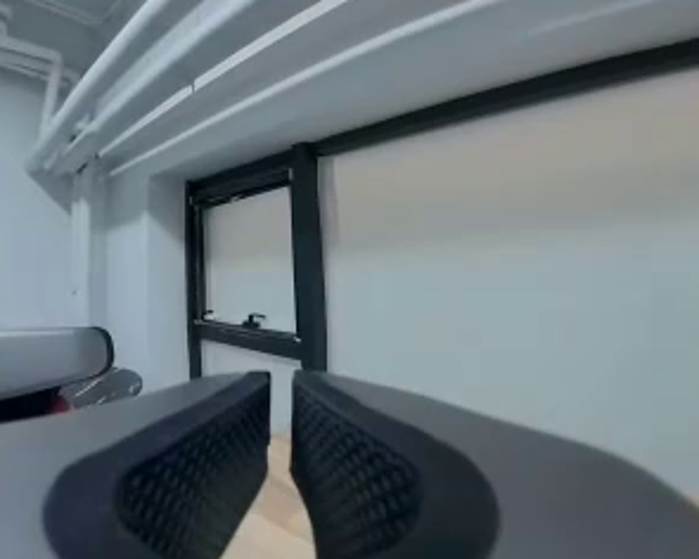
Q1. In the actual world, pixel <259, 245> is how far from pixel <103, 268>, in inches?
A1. 48.6 inches

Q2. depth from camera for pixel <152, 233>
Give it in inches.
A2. 68.6 inches

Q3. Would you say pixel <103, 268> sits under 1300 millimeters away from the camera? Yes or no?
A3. No

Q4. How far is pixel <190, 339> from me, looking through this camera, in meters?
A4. 1.966 meters

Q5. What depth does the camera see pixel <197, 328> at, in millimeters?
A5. 1951 millimeters

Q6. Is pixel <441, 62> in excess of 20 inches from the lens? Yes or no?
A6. Yes

